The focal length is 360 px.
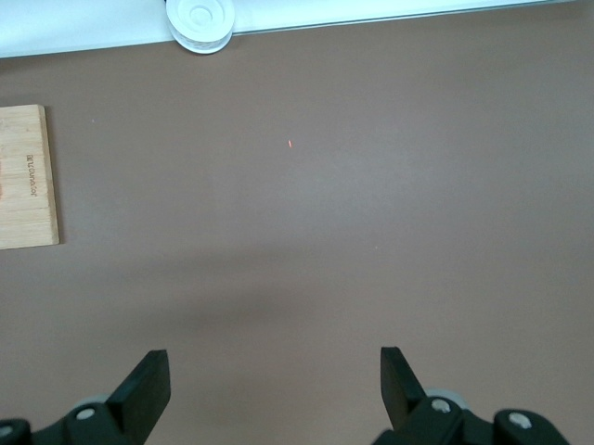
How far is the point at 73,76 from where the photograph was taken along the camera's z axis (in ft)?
1.98

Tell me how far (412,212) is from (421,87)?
210 millimetres

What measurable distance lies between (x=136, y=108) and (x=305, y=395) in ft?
1.87

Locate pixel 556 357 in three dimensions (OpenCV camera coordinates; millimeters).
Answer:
(444, 231, 614)

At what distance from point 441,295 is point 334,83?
0.40 meters

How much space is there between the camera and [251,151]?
0.60m

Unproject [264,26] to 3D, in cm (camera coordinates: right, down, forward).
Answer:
(-5.7, -32.9, 59.3)

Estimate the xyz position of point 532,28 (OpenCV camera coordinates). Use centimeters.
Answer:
(38.7, -32.6, 59.2)

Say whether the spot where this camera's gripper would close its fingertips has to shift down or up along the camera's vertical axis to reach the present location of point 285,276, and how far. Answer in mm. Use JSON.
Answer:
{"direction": "down", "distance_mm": 30}

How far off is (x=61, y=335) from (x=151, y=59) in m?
0.50

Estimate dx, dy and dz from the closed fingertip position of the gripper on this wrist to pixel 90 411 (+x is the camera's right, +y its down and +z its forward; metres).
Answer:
(-0.051, -0.005, -0.059)

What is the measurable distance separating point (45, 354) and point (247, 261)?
39.1 cm

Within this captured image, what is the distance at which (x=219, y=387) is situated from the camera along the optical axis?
62.1 centimetres

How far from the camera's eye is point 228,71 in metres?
0.60

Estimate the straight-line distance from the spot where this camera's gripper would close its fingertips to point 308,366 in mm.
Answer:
493

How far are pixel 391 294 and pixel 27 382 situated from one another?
0.65m

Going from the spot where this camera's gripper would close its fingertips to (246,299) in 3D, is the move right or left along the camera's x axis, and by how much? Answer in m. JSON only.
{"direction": "left", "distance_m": 0.080}

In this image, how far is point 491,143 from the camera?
600 millimetres

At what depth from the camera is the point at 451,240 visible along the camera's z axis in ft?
1.99

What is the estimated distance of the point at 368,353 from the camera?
617mm

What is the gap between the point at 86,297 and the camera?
617 mm

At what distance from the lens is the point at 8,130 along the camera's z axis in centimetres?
58.9
